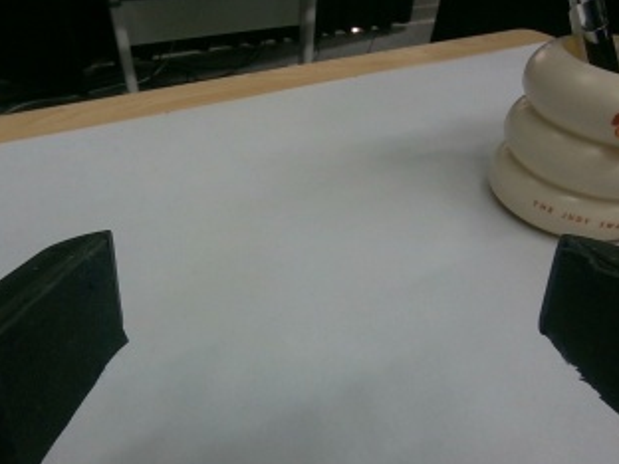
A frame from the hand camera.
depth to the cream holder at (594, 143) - 23 centimetres
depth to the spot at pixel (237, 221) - 27 centimetres
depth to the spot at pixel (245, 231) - 26 centimetres
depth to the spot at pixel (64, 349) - 7 centimetres
